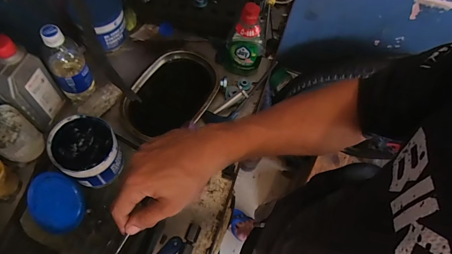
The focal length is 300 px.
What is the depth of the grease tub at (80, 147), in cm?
51.9
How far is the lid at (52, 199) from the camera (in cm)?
50.3
